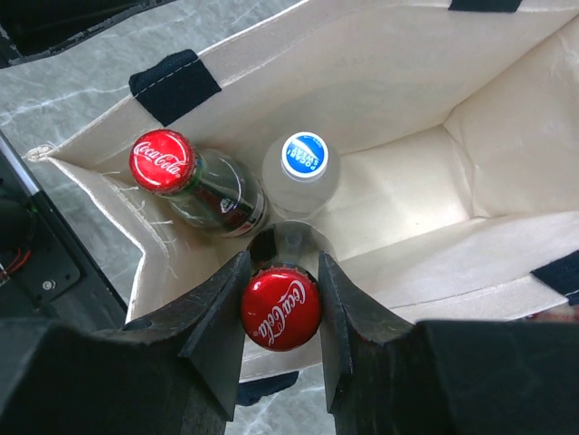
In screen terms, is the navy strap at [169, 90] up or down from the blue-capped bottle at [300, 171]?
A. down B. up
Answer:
B
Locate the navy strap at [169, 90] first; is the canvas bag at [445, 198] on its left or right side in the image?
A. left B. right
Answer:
B
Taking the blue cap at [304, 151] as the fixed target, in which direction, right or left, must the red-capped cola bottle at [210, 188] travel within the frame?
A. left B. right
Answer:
B
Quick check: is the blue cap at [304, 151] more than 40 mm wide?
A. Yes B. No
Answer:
B
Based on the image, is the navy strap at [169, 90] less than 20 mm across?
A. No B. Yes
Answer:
A
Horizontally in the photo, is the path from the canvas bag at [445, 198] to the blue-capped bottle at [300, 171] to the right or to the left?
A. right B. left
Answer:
B
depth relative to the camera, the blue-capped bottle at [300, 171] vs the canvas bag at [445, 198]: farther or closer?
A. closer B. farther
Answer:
A
